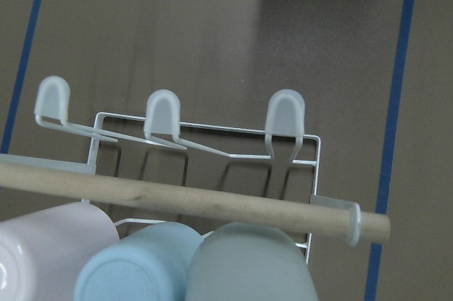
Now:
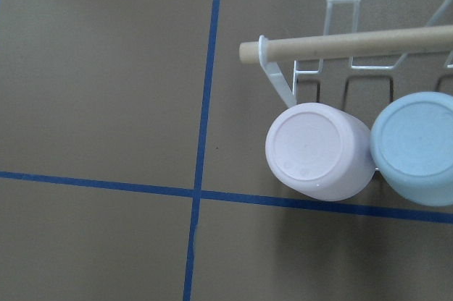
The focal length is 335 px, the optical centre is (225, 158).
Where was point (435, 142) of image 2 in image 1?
[107, 292]
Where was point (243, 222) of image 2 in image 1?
hidden
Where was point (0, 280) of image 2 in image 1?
out of view
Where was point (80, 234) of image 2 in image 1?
out of view
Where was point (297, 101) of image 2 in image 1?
[97, 166]
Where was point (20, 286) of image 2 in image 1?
out of view
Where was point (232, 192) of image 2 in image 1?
hidden
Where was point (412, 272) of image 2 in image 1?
out of view
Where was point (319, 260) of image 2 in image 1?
out of view
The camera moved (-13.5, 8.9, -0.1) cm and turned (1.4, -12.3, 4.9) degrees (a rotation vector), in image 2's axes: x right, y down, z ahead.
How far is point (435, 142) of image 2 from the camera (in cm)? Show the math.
In image 1: (107, 292)
Lens distortion: small
With the camera's turn undone = (107, 292) rotated by (-1.4, 12.3, -4.9) degrees = (194, 301)
Disparity in x = 194 - 435 = -241 px
Pixels from centre = 194 - 225 = -31 px
Depth = (focal length * move right - pixels from centre * move ahead) / disparity = (335 * (-13.5) - (-31) * (-0.1)) / (-241) = (-4522.5 - 3.1) / (-241) = -4525.6 / (-241) = 18.8 cm
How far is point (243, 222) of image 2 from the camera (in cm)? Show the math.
In image 1: hidden, so can't triangulate
Depth by eye: about 38.3 cm
